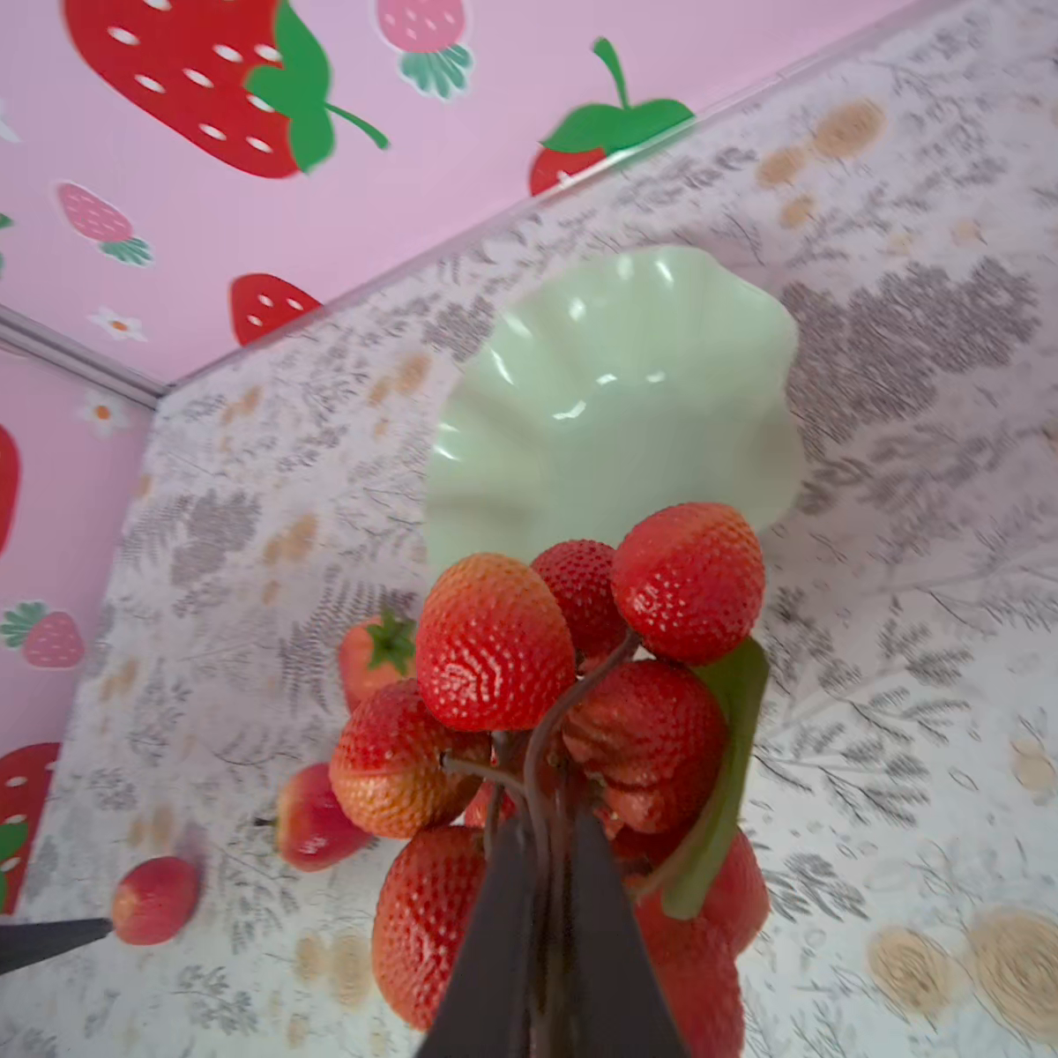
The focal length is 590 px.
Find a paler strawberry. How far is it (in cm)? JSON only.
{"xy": [496, 655], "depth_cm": 11.0}
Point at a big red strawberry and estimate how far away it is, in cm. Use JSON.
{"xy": [432, 887], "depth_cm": 10.6}
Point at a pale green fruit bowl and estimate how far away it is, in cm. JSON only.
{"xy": [614, 409], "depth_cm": 38.6}
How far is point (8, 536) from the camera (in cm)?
69.9
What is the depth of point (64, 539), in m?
0.746
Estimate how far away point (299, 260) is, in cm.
62.1
